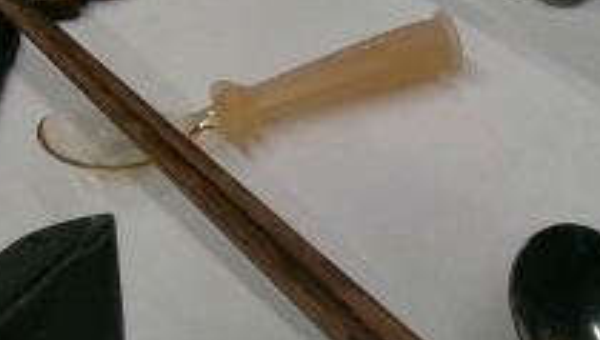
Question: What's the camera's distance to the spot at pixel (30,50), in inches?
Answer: 9.4 in.

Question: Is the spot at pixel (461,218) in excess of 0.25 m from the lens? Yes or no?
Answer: No.

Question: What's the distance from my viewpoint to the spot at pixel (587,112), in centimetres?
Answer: 18.5 cm.

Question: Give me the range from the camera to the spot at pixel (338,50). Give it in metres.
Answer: 0.198 m.

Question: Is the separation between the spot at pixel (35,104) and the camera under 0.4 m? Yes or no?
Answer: Yes.

